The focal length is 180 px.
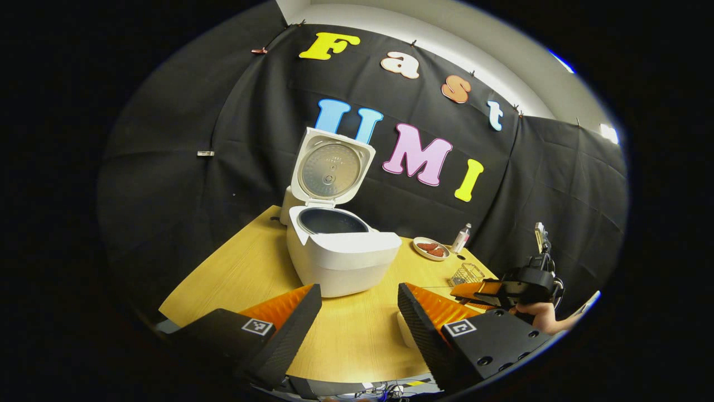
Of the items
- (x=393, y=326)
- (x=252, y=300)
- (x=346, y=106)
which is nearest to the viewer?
(x=252, y=300)

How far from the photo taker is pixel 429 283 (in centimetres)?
52.6

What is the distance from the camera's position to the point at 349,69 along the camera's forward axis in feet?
2.215

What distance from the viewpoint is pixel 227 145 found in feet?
2.222

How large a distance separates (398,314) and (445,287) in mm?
264

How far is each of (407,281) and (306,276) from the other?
33.7cm

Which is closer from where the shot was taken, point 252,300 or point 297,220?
point 252,300

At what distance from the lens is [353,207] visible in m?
0.937

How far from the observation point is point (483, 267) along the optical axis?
0.703 meters

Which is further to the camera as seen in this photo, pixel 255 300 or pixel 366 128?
pixel 366 128

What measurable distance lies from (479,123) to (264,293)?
4.679 ft

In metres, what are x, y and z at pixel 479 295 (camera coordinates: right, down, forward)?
(0.147, 0.125, 0.150)

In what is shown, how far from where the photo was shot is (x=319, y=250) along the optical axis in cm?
31.3

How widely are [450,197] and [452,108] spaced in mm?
639

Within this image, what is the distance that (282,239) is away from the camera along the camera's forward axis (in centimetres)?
57.9

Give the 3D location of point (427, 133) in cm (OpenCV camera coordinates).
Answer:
(37.4, -44.2, 84.9)

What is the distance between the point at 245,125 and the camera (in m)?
0.688

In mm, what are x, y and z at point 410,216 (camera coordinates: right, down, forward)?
(299, 77, 993)

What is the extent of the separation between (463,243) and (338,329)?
0.780 metres

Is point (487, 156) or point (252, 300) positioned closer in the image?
point (252, 300)

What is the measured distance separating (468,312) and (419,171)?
925 mm

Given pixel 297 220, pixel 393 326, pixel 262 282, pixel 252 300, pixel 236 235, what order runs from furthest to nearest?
pixel 236 235 → pixel 297 220 → pixel 262 282 → pixel 393 326 → pixel 252 300

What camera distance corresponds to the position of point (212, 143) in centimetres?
62.0
